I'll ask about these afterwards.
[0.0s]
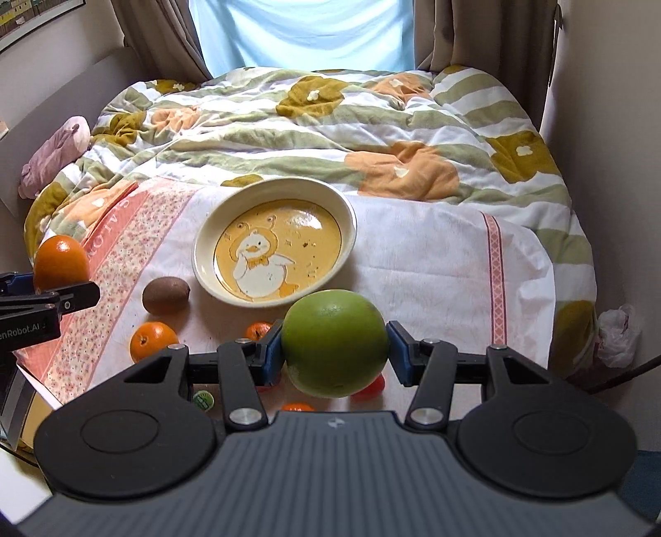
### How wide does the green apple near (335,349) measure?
about 4.2 cm

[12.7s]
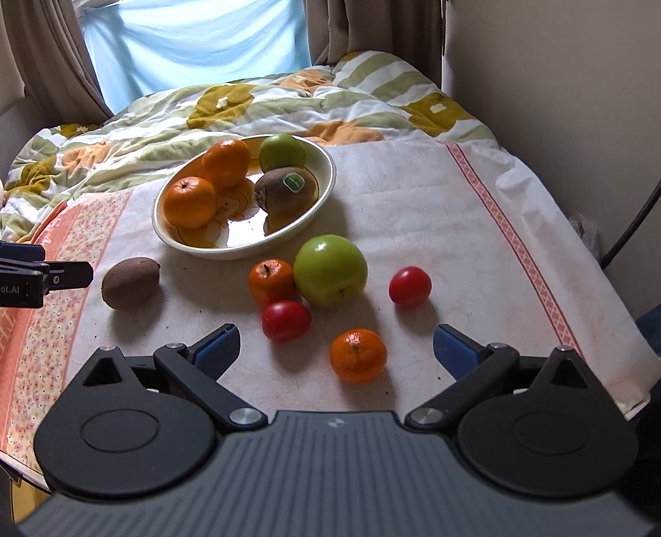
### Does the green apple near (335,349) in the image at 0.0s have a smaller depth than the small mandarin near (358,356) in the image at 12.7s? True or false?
true

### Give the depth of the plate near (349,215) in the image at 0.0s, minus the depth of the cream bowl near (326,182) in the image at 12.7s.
5.2 cm

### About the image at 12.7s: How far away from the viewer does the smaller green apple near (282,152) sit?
about 30.9 cm

